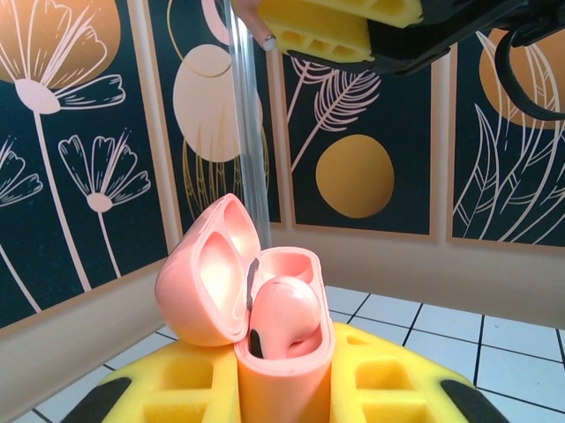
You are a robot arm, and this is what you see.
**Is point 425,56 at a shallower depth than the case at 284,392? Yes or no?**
no

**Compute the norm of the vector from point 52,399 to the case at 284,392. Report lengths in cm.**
56.7 cm or so.

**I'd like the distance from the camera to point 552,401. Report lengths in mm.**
409 mm.

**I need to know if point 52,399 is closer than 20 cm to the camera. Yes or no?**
no

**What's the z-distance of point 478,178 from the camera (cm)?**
Close to 62.1 cm.

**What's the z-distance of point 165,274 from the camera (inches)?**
Estimated at 2.6 in.

